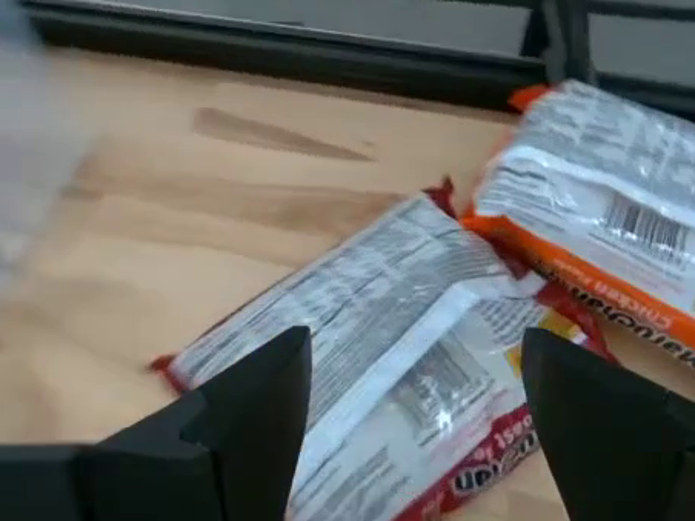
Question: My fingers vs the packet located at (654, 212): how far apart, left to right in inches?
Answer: Right: 3.8 inches

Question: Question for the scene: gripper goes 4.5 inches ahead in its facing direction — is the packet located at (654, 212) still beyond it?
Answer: No

